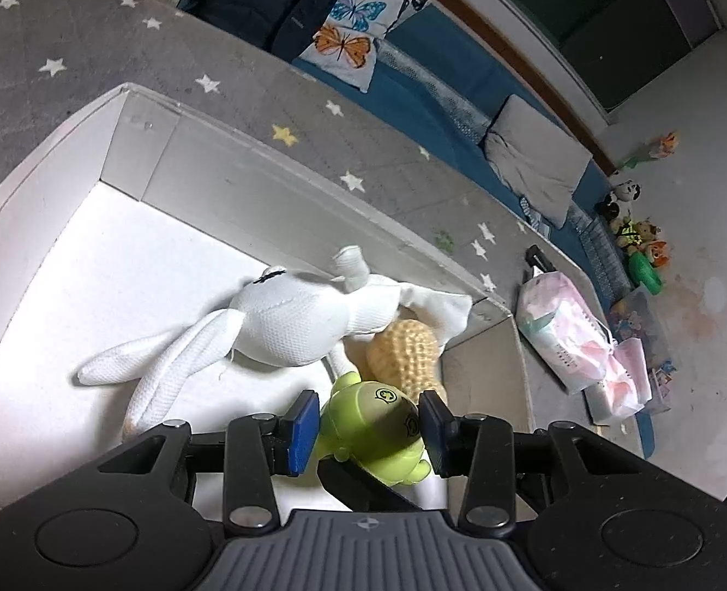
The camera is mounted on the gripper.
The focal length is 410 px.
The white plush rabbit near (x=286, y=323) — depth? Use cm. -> Approximately 17.7 centimetres.
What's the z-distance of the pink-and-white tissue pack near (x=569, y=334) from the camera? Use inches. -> Looks like 15.5 inches.
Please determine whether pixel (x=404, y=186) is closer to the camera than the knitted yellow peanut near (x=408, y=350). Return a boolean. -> false
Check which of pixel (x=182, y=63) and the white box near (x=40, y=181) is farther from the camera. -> Pixel (x=182, y=63).
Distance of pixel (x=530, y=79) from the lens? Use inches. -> That's 75.8 inches.
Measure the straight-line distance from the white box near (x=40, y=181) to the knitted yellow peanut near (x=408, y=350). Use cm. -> Just about 19.9 centimetres.
